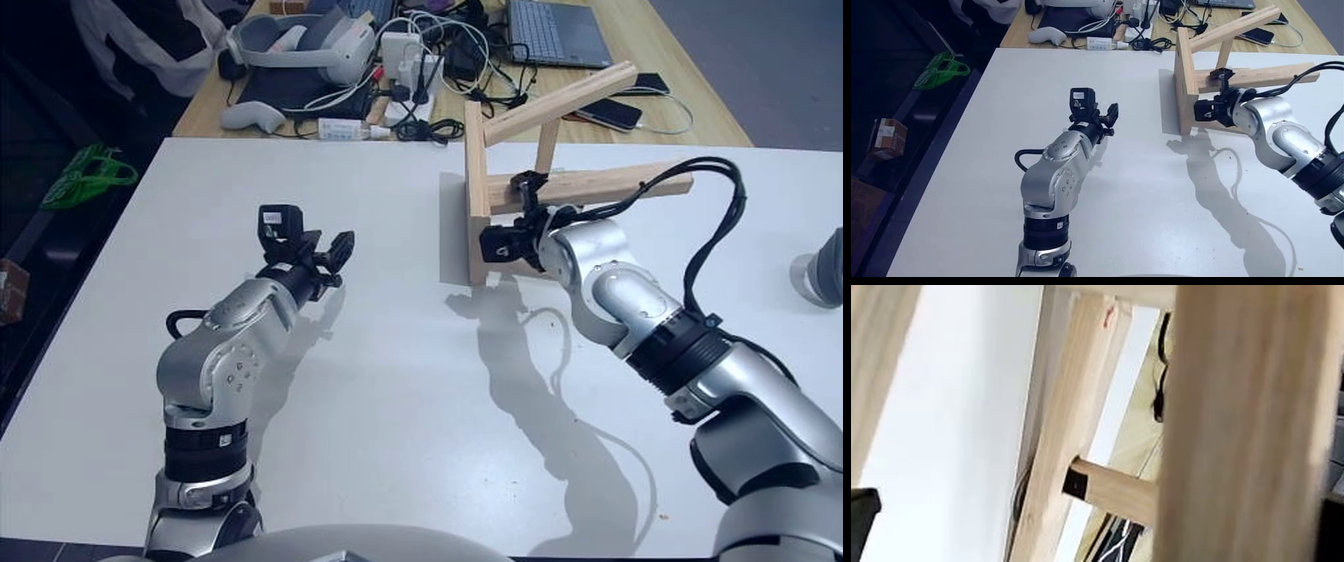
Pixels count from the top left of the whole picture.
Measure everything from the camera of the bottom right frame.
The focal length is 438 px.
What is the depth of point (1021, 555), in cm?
30.9
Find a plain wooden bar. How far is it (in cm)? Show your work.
Location: (1234, 535)
Edges: (1156, 514), (1315, 530)
Span in pixels = sqrt((1315 - 1156)^2 + (530 - 514)^2) = 160 px
Physical span: about 2.4 cm
Distance from the camera = focal length * physical span / span in pixels = 438 * 2.4 / 160 = 6.6 cm
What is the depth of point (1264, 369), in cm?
6.2
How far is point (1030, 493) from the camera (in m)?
0.285
